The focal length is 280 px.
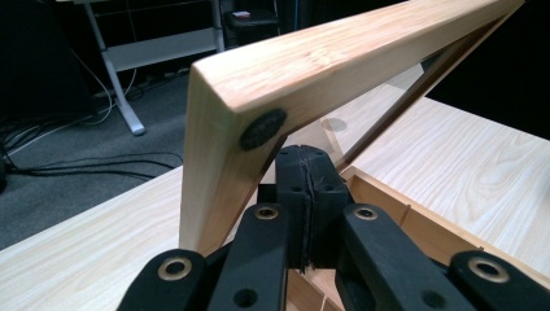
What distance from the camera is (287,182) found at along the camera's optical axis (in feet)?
0.280

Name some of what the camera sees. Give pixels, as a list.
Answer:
- lid [260,97]

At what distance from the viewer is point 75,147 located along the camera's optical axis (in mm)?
1540

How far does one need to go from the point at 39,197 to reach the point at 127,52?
3.069ft

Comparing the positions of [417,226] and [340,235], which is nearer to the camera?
[340,235]

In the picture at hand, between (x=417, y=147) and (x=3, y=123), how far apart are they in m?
2.276

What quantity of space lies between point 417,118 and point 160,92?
6.271ft

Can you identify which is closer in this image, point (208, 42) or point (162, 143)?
point (162, 143)

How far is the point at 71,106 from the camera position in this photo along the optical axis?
1.603 meters

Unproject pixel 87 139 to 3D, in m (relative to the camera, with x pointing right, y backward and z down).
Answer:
(-1.072, -1.597, -0.094)

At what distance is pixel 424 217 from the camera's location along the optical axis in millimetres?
284

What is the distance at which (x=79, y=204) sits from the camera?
1.223 meters

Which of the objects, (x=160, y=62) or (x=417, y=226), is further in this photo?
(x=160, y=62)

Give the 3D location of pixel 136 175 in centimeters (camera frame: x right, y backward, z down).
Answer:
(-67.1, -136.1, 9.6)

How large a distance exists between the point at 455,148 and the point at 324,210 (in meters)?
0.518

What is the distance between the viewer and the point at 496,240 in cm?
34.9

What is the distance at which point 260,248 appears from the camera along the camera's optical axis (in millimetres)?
61

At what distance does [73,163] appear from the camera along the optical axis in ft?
4.692
